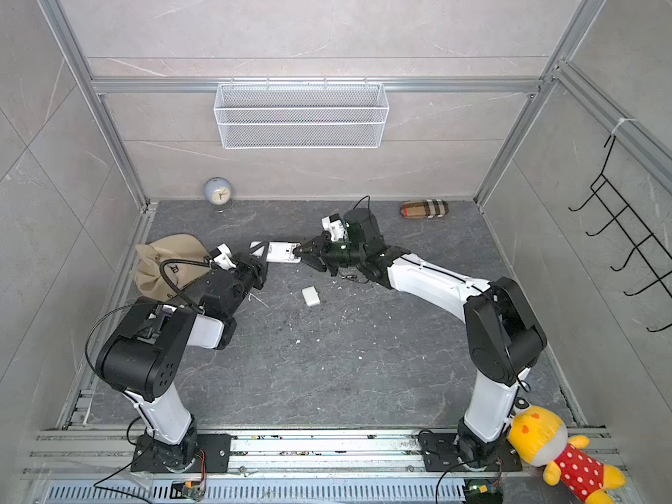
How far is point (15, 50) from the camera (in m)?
0.704
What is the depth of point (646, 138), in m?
0.673
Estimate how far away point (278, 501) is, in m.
0.703
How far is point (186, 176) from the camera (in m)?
1.184
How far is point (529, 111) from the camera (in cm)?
98.4
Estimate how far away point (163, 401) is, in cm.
55.1
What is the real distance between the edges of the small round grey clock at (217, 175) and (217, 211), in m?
0.124
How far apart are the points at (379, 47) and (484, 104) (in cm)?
36.3
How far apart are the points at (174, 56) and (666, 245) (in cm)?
112.1
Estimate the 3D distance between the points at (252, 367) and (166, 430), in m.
0.296
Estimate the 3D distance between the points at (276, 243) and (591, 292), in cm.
74.4
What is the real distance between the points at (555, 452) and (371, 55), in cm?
95.6
